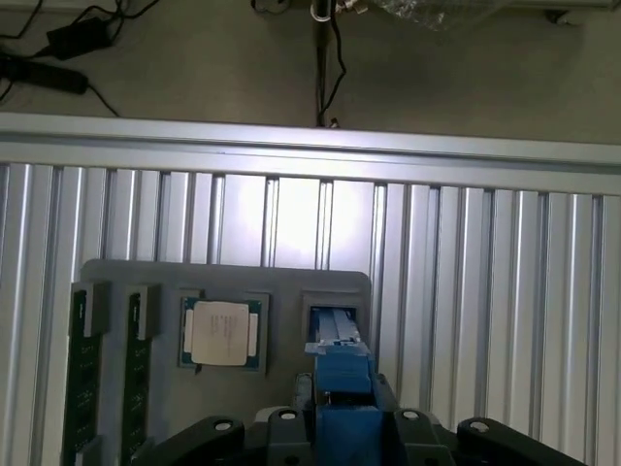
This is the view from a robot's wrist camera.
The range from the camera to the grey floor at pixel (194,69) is 1.12m.
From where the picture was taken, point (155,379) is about 0.26m away.
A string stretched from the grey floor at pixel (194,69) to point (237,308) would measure 1.06m.
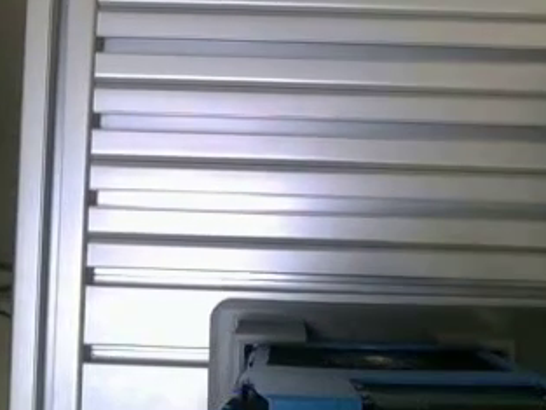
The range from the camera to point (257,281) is 0.35m.
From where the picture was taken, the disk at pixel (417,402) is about 0.20m away.
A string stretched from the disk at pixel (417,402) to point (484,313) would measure 0.16m.
